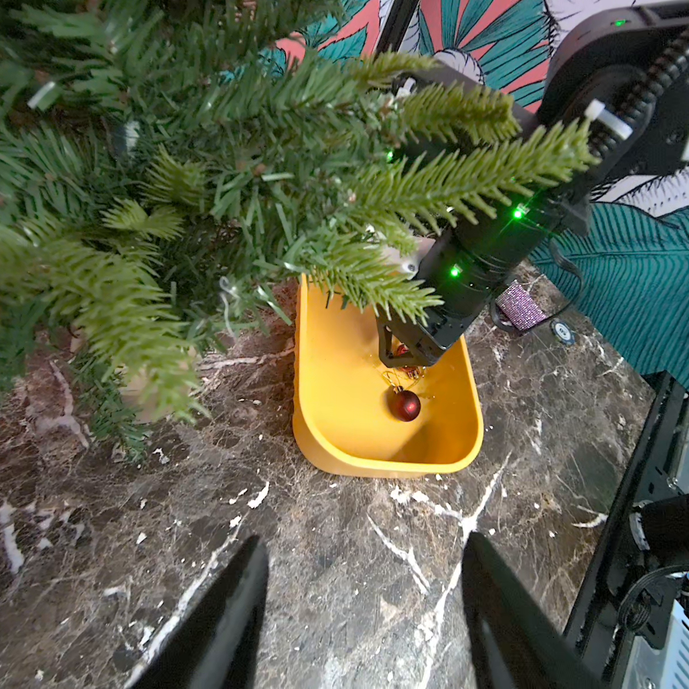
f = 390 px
The approach depth from the fingertips to the red ball at <405, 405> is about 23.4 cm.
To grasp the red ball at <405, 405>, the jaws have to slide right.
